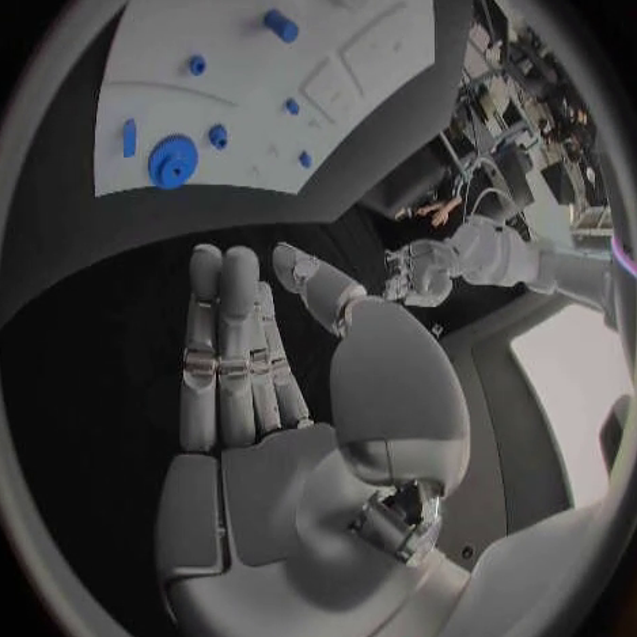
| depth to the spot at pixel (371, 273) | 1887 millimeters |
| distance the spot at pixel (266, 213) to the spot at pixel (291, 179) | 110 millimeters |
| closer to viewer the spot at pixel (291, 179) vs the spot at pixel (234, 152) | the spot at pixel (234, 152) |
| depth reading for the spot at pixel (306, 136) | 251 millimeters |
